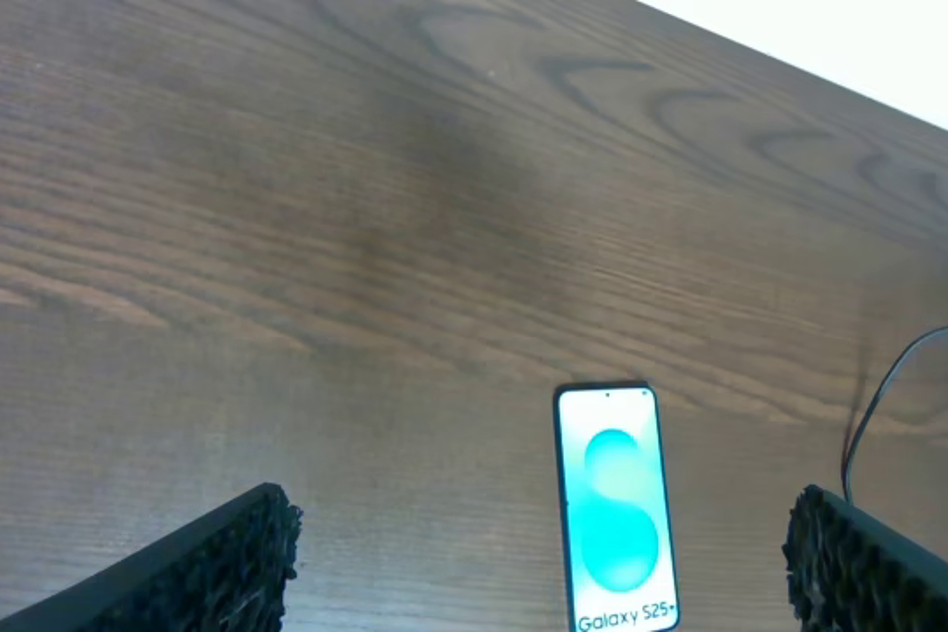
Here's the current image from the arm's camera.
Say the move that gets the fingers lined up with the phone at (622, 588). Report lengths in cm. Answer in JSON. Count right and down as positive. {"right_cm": 4.8, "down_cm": 24.0}
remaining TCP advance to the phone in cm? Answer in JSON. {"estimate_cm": 17.6}
